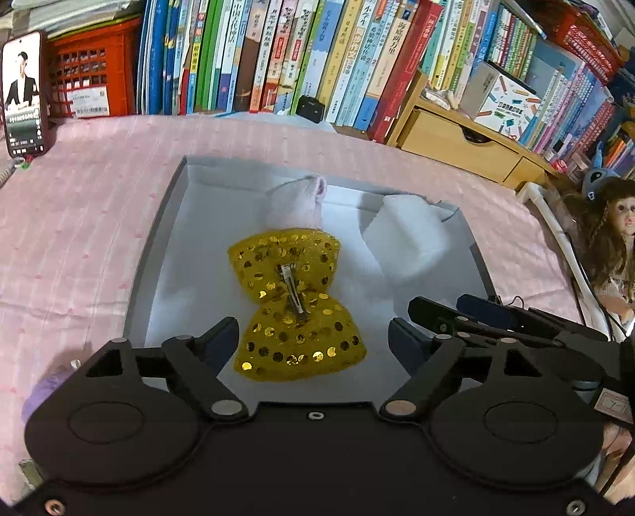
What's the depth of pixel (153, 305) in this frame?
0.186m
distance from camera to pixel (531, 138)?
0.409m
Can you tell how far pixel (312, 124) is from the camera?
0.405m
Find the depth of pixel (218, 45).
0.291m
